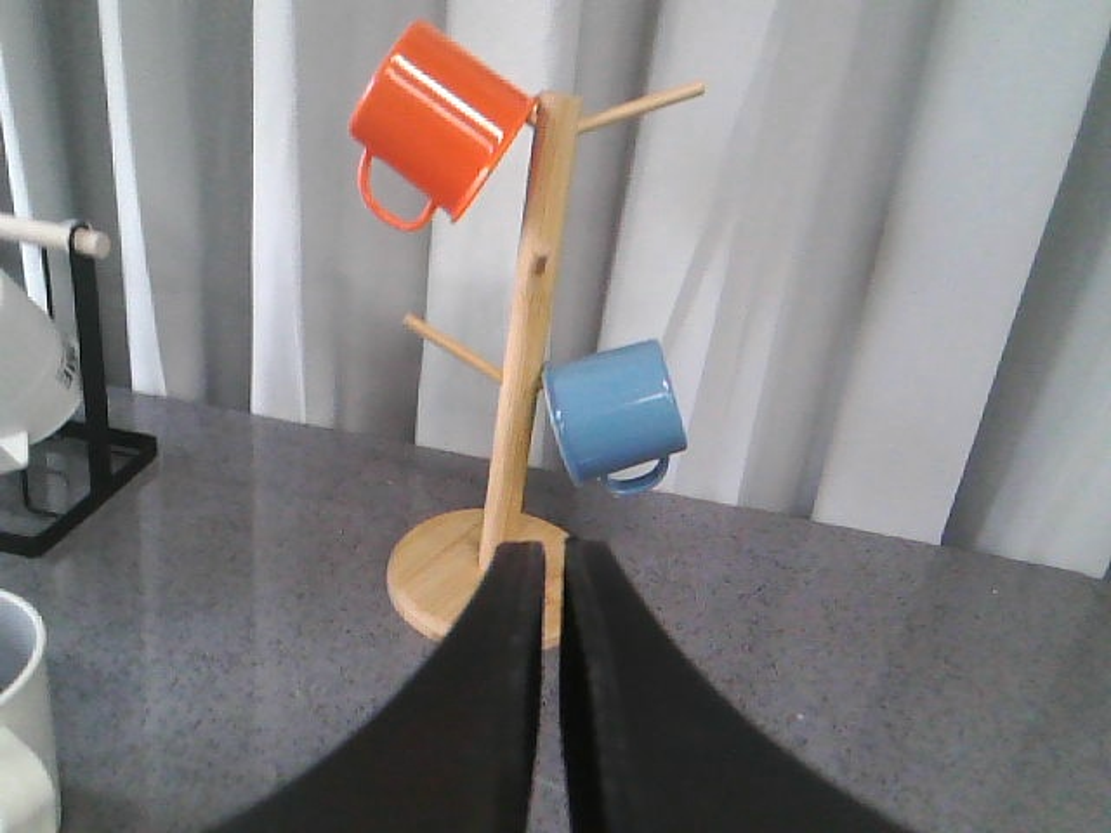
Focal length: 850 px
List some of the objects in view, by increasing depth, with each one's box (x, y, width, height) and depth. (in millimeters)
1. orange mug: [349, 21, 186, 210], 406 mm
2. blue mug: [542, 340, 145, 155], 463 mm
3. wooden mug tree: [387, 83, 318, 564], 529 mm
4. white curtain: [0, 0, 1111, 576], 584 mm
5. black metal rack: [0, 220, 158, 337], 596 mm

